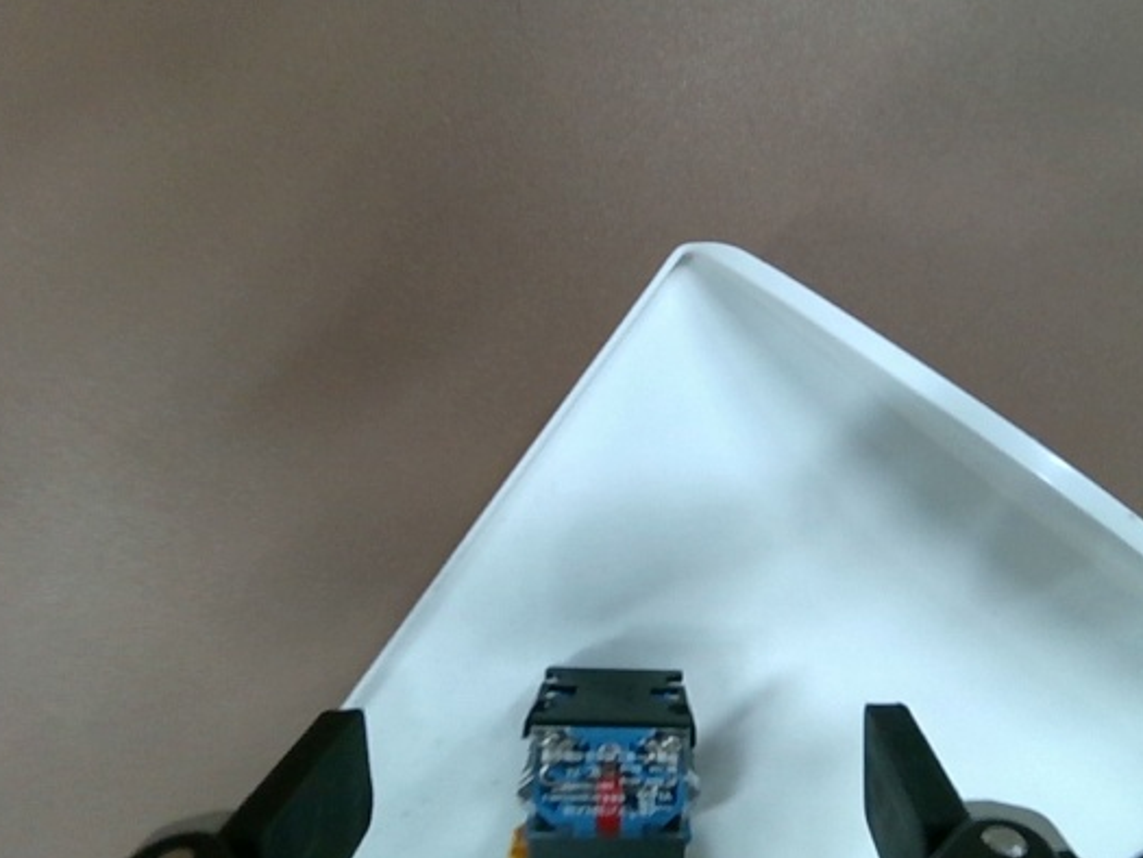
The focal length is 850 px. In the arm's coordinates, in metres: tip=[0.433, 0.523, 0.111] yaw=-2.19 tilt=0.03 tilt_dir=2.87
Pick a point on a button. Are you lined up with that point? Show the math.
Button: pixel (608, 782)
Where the gripper would land: (623, 642)
Offset right in the picture ≈ -0.002 m
Offset up in the picture ≈ -0.015 m
Picture right, in the arm's axes = (cos(yaw), sin(yaw)) = (cos(-2.19), sin(-2.19)) = (-0.580, -0.814)
Picture up, in the arm's axes = (-sin(yaw), cos(yaw)) = (0.814, -0.580)
Move = offset right × picture right + offset up × picture up = -0.002 × (-0.580, -0.814) + (-0.015) × (0.814, -0.580) = (-0.011, 0.010) m
New position = tip + move = (0.433, 0.523) + (-0.011, 0.010) = (0.422, 0.533) m
Distance to move = √((-0.011)² + 0.010²) = 0.015 m
Lined up (within 0.02 m)? 0.015 < 0.02, so yes
